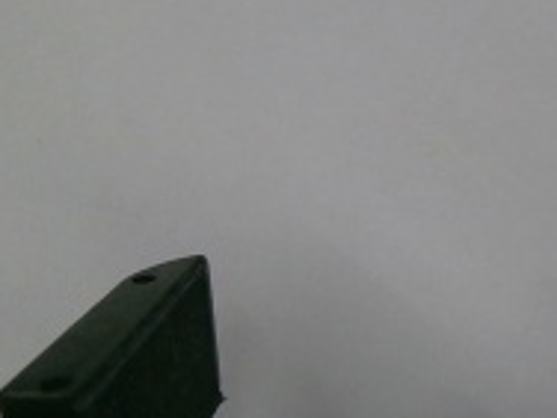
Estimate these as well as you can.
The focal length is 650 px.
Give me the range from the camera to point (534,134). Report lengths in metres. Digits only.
0.165
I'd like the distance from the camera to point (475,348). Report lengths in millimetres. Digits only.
126
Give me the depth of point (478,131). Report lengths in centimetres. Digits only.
16.4
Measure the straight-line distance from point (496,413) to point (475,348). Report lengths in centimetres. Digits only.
1.4
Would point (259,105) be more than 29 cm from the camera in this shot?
Nope
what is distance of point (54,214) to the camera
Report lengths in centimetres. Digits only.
14.1
